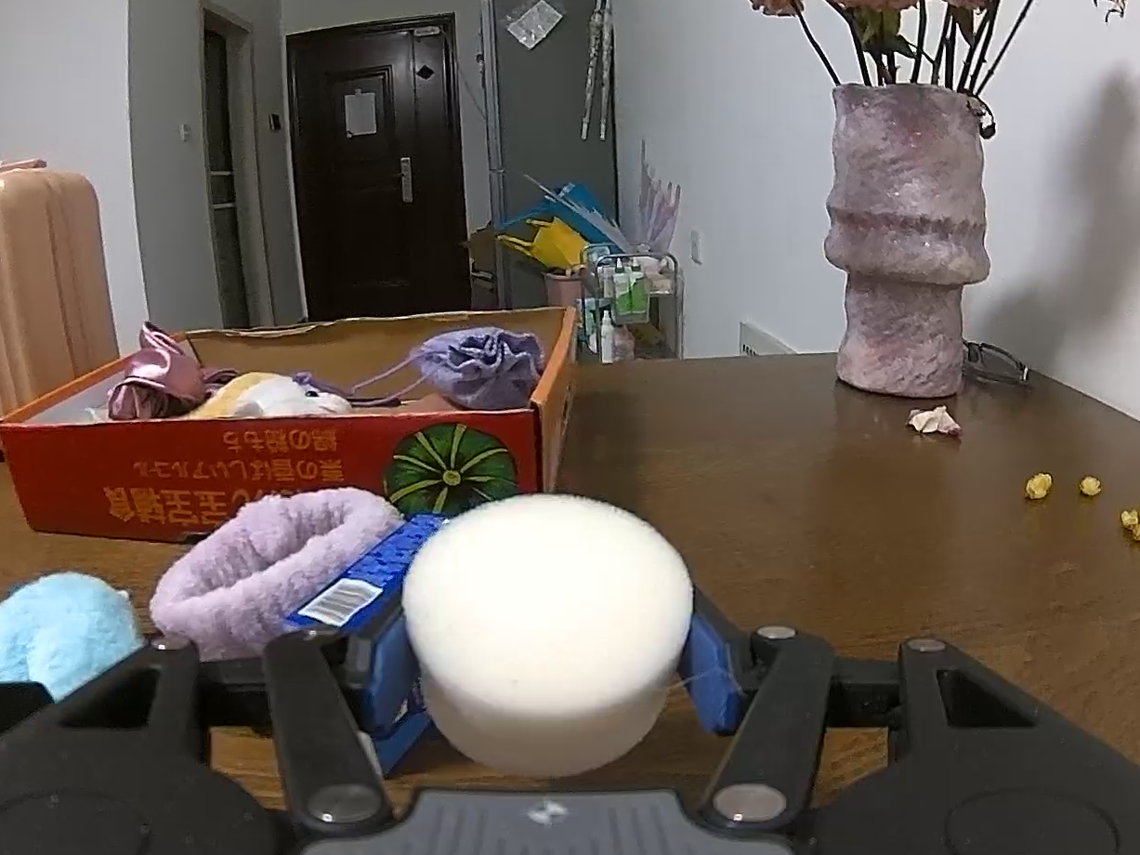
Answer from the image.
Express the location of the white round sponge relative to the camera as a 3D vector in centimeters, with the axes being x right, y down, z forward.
(-0.1, 2.9, 11.3)
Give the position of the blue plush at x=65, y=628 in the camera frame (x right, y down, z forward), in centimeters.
(-17.1, 6.7, 19.4)
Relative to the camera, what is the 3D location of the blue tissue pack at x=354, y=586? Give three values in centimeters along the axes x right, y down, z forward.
(-5.6, 4.3, 19.1)
